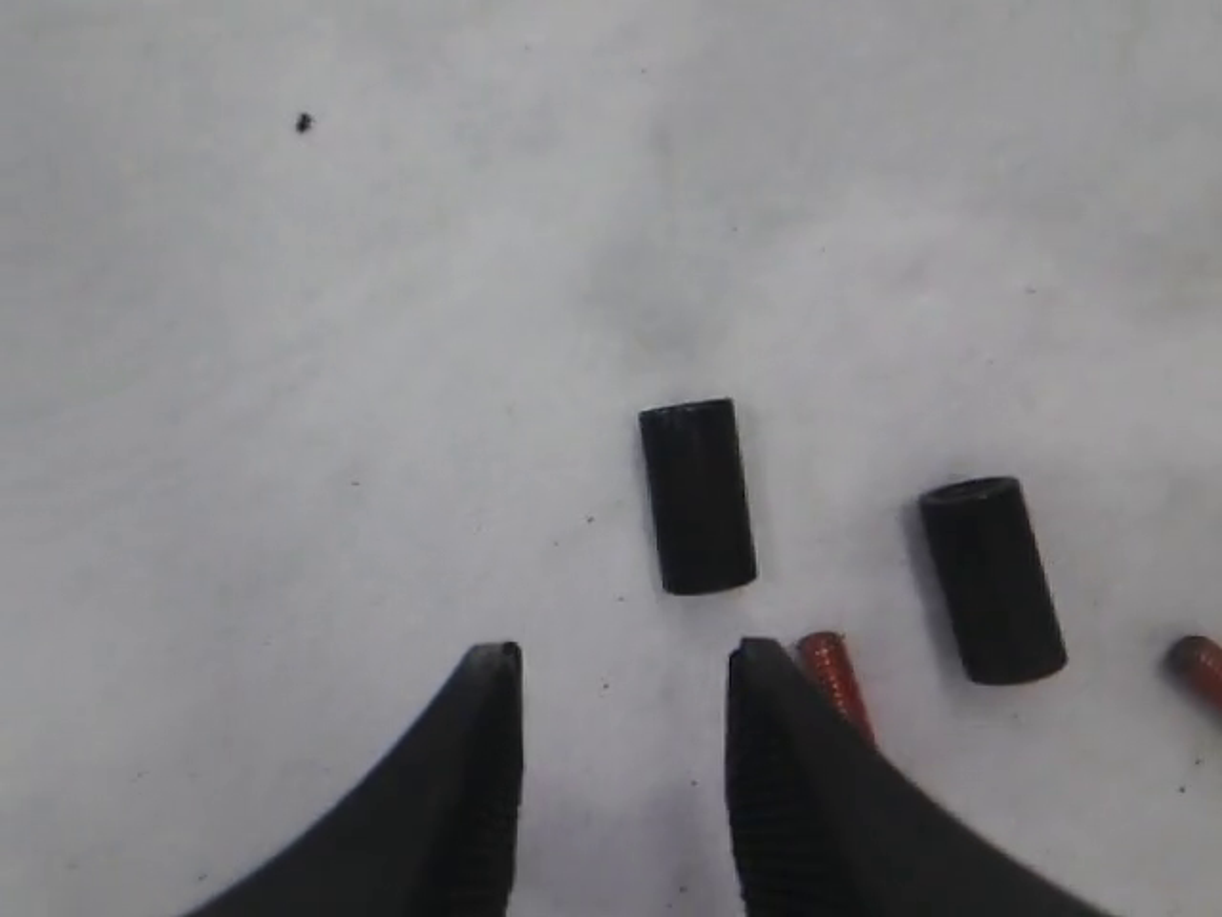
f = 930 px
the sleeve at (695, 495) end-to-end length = 1.4in
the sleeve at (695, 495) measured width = 0.7in
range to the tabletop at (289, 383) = 7.3in
